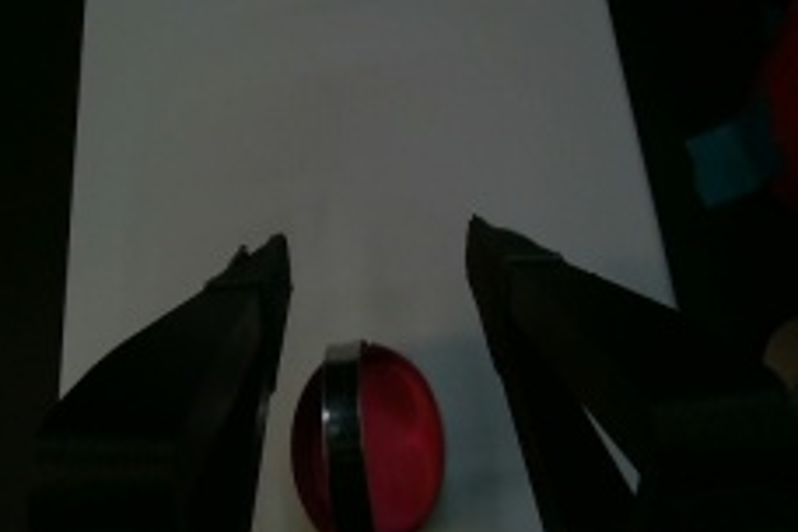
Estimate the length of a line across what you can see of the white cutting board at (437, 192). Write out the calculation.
Real size ≈ 26.0 cm
Opposite edges: (75, 192), (645, 192)
Apparent size = 645 − 75 = 570 px
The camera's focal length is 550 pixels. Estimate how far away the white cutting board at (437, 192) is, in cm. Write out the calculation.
Depth = focal length × real size / apparent size = 550 × 26.0 / 570 = 25.1 cm
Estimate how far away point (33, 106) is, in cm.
29.9
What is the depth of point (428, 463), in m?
0.187
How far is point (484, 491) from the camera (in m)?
0.198
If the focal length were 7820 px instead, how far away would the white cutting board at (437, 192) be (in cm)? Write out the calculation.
Depth = focal length × real size / apparent size = 7820 × 26.0 / 570 = 356.7 cm
